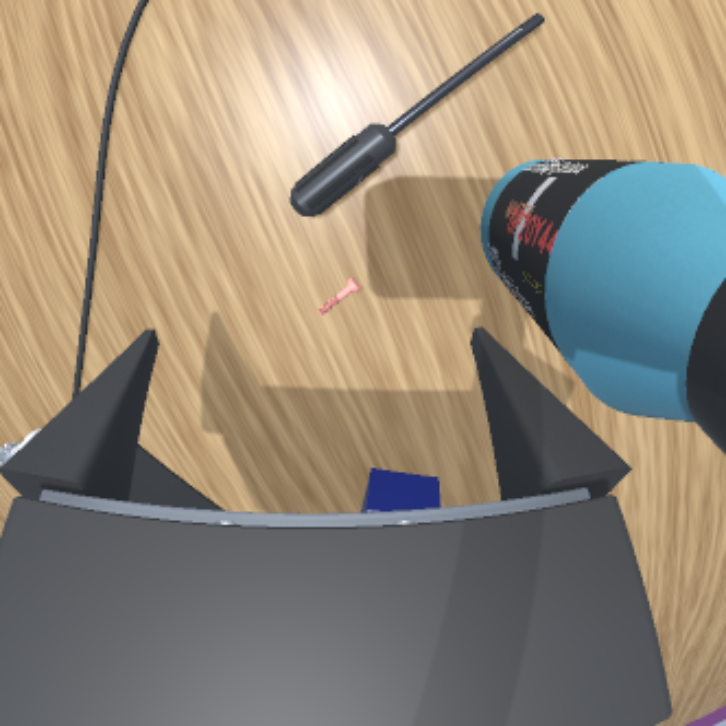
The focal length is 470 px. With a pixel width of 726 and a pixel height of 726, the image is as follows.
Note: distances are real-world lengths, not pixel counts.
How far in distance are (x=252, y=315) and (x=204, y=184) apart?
5.4cm

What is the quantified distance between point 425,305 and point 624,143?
0.098 meters

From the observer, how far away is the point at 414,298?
16.9 centimetres

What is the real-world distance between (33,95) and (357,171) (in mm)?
150

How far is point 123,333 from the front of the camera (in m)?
0.184

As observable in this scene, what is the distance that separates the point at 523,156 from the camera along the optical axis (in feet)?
0.475

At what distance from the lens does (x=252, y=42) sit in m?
0.133

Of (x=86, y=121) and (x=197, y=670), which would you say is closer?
(x=197, y=670)

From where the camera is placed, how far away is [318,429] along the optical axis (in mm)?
195

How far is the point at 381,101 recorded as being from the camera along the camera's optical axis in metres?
0.140

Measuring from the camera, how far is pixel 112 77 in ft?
0.444

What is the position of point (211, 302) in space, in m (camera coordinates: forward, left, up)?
(0.175, 0.060, 0.023)

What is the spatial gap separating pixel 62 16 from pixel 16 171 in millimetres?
75

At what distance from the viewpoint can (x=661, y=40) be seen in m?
0.120

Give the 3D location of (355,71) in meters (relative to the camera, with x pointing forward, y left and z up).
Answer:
(0.136, 0.001, 0.098)

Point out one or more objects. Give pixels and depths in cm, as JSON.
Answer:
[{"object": "bolt", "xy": [340, 296], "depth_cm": 16.6}, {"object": "bottle", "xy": [685, 305], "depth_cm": 5.5}, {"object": "screwdriver", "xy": [381, 141], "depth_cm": 13.4}]
